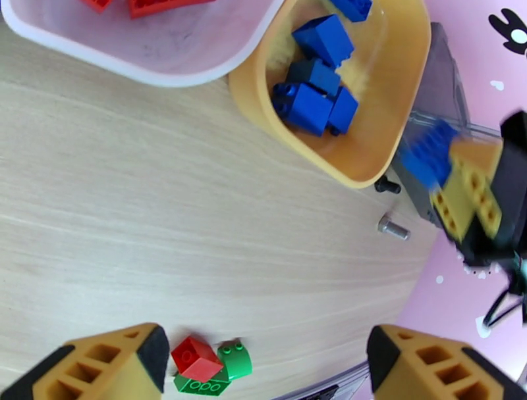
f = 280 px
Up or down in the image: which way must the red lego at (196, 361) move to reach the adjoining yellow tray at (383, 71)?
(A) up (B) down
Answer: (A)
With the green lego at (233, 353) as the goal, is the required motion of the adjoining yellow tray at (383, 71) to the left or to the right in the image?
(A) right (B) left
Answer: (B)
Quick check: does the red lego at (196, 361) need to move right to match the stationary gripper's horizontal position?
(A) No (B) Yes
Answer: (B)
